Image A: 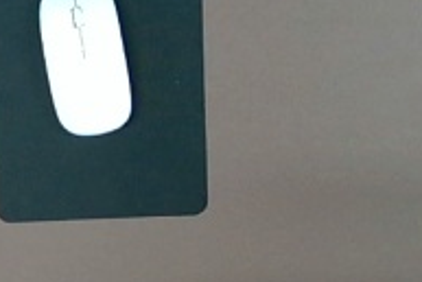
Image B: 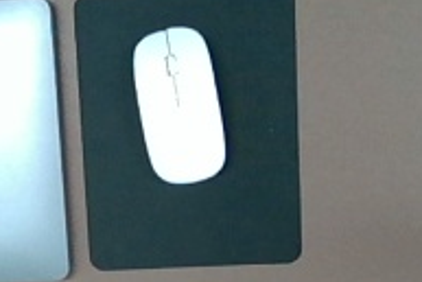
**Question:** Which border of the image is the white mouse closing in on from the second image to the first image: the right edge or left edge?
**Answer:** left edge

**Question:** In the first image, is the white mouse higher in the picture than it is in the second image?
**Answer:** yes

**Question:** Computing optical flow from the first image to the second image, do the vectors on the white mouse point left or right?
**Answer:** right

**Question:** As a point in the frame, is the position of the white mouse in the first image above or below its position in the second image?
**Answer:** above

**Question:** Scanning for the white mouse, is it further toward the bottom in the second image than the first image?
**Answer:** yes

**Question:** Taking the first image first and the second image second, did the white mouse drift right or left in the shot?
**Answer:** right

